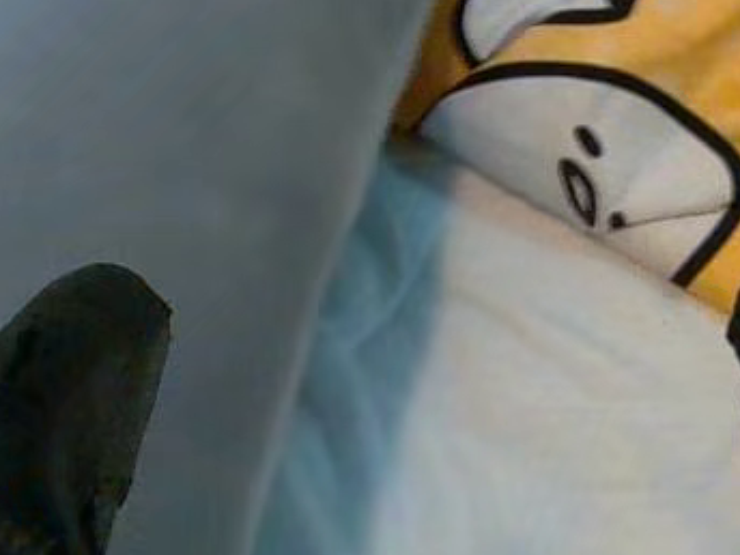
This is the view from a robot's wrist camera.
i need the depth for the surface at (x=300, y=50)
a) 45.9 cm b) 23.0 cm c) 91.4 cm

b) 23.0 cm

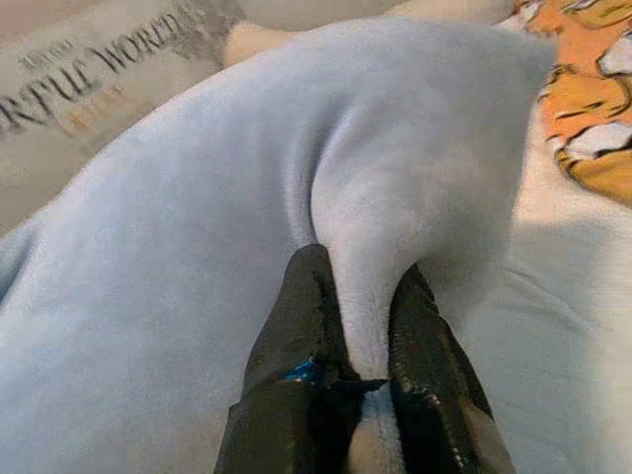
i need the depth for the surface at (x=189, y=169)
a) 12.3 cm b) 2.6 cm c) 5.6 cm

a) 12.3 cm

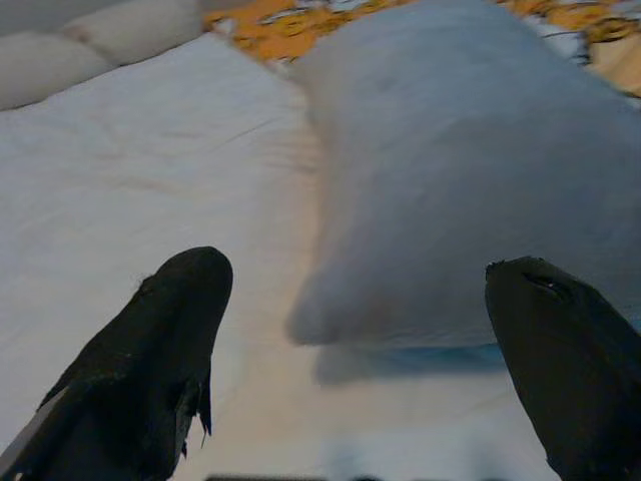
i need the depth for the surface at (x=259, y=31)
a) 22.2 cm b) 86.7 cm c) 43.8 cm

b) 86.7 cm

